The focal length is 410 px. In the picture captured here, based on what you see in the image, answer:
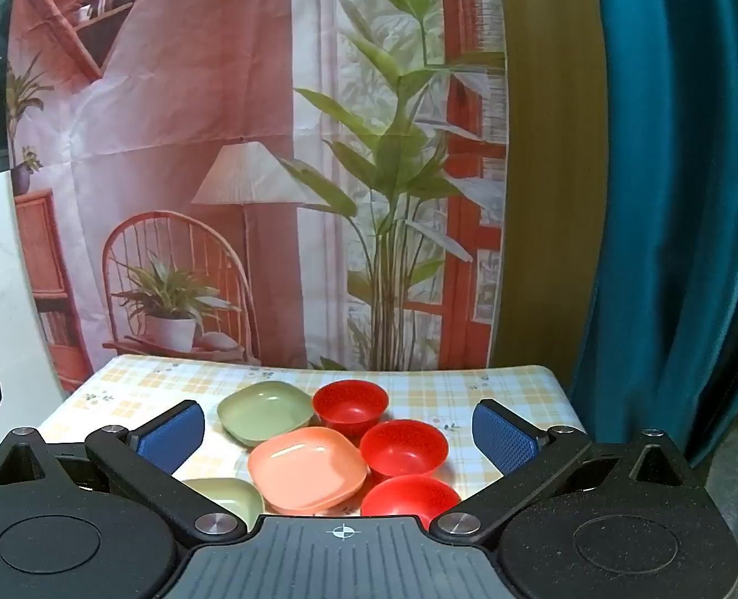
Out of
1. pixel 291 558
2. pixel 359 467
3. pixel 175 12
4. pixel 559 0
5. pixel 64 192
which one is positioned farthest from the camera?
pixel 64 192

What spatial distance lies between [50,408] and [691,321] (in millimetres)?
1658

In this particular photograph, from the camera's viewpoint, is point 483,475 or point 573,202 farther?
point 573,202

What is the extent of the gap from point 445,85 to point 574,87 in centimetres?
25.4

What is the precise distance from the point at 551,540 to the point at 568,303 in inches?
32.95

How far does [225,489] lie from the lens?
0.468 metres

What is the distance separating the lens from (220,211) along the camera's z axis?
30.28 inches

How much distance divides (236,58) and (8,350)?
1.128 meters

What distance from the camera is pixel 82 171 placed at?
76.1 cm

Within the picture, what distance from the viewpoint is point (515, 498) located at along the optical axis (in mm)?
63

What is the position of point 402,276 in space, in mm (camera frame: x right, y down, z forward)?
(63, -43, 780)

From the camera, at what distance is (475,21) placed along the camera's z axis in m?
0.589

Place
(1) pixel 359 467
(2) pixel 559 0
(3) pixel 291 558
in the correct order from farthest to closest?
(2) pixel 559 0 > (1) pixel 359 467 > (3) pixel 291 558

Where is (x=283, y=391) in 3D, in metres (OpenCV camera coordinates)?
(-0.144, 0.155, 0.679)

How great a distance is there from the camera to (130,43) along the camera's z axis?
641mm

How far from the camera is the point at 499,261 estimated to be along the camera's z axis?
74.7cm

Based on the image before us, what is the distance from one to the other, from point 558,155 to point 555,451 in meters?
0.744

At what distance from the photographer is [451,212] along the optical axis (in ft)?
2.376

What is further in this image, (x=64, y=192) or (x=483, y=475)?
(x=64, y=192)

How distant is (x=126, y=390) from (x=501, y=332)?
0.751m

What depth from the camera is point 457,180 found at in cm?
70.2

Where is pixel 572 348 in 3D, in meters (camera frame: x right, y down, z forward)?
(0.448, 0.104, 0.828)

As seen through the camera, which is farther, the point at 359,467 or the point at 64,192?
the point at 64,192
